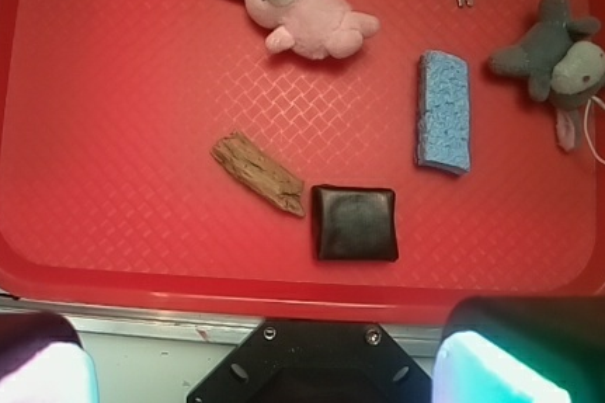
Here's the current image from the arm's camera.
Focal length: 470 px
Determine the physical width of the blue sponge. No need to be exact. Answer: 29 mm
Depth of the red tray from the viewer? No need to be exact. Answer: 298 mm
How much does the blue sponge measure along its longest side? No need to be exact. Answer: 68 mm
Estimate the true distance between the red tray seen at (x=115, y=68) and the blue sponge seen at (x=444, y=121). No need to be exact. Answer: 205 mm
